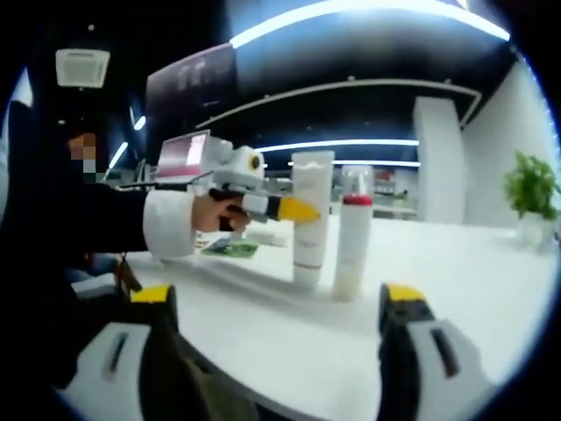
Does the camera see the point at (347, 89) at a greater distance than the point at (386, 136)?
No
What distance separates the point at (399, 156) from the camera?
About 4.30 meters.
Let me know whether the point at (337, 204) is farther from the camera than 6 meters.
No
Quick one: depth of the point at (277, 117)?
Roughly 3.96 meters.
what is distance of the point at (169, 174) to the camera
Around 0.81 meters.
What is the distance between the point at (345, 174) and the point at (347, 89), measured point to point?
I get 3.23 meters.
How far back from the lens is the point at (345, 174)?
The camera is 0.21 meters from the point at (345, 174).
